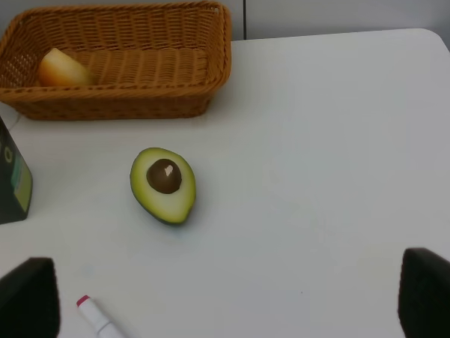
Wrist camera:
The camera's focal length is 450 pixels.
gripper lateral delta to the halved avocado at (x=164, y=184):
0.051 meters to the left
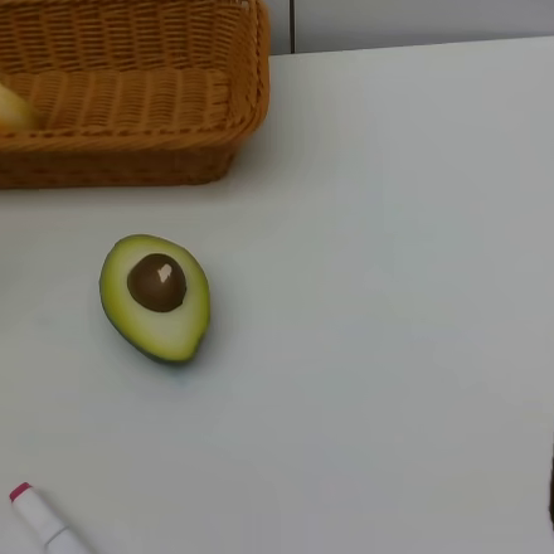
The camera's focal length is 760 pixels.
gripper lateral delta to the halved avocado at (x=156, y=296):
0.051 meters to the left
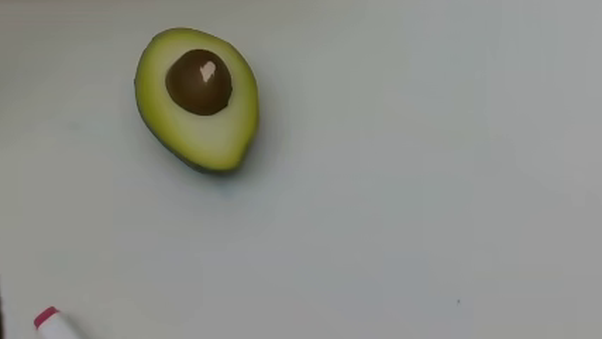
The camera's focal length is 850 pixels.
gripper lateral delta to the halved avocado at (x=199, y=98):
0.051 meters to the left
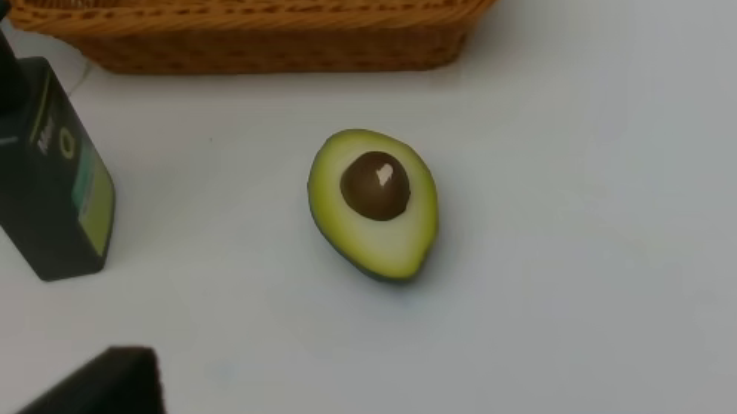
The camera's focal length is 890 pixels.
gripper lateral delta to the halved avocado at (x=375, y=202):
0.051 meters to the left
